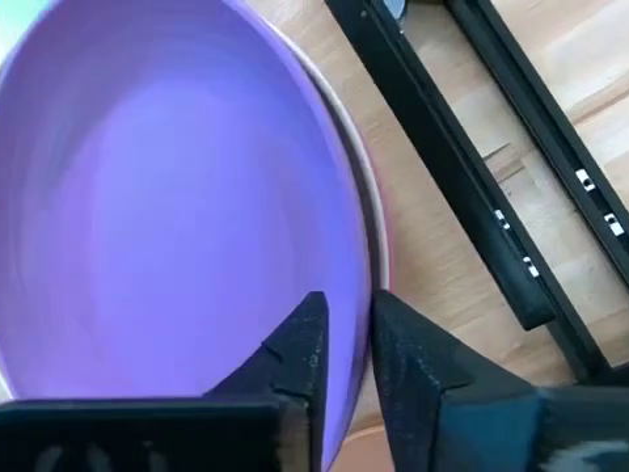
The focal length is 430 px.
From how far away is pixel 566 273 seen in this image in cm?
29.5

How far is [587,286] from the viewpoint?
0.292 metres

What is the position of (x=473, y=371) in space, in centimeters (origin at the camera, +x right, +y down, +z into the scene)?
(2.4, 2.1, 6.6)

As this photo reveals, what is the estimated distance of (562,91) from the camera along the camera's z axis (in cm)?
28.8

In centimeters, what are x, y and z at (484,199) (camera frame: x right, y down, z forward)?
(5.6, -1.2, 14.1)

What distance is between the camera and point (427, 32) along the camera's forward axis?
30.9cm

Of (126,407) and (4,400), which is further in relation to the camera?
(4,400)

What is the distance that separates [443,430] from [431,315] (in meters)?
0.124

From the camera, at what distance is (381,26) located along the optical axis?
0.151 metres

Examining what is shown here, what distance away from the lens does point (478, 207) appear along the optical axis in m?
0.141

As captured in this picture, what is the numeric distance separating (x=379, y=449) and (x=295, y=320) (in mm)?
302

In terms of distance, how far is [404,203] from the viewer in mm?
182

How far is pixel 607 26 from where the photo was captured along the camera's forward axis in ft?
0.916

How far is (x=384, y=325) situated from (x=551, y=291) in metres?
0.251

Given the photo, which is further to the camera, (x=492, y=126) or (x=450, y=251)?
(x=492, y=126)

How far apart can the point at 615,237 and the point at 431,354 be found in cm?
27.0

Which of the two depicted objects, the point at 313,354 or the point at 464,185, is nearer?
the point at 313,354

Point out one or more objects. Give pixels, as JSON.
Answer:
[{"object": "purple plate", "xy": [142, 223]}]
